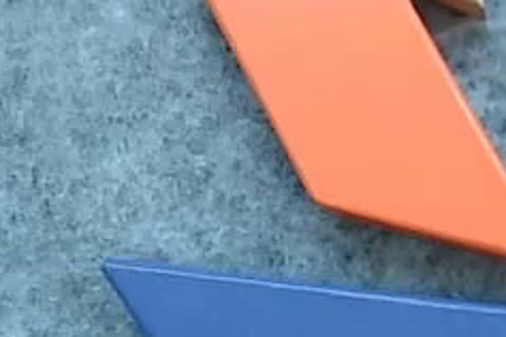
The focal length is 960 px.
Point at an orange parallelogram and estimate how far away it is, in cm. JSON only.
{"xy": [385, 141], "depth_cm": 13.4}
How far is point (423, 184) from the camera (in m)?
0.132
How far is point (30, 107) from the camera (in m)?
0.155
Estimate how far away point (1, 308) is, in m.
0.153
